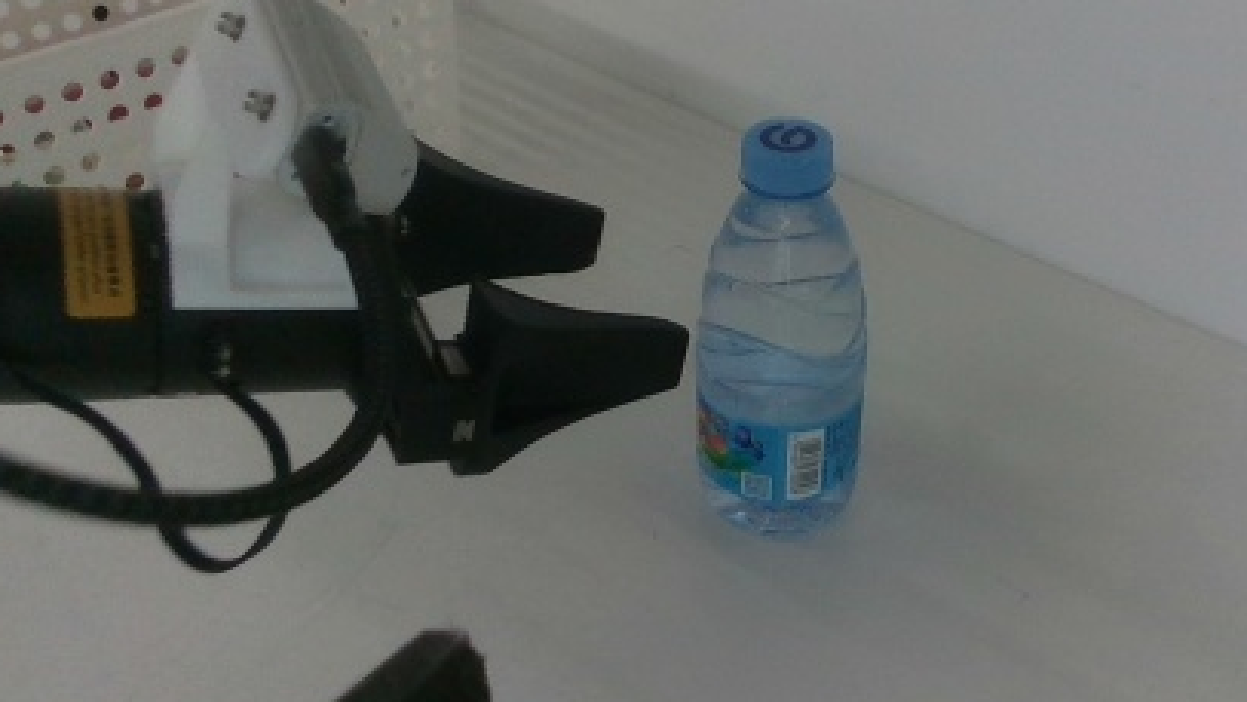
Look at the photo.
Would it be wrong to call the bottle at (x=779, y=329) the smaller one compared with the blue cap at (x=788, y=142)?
Yes

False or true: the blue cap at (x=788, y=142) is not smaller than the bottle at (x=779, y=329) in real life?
False

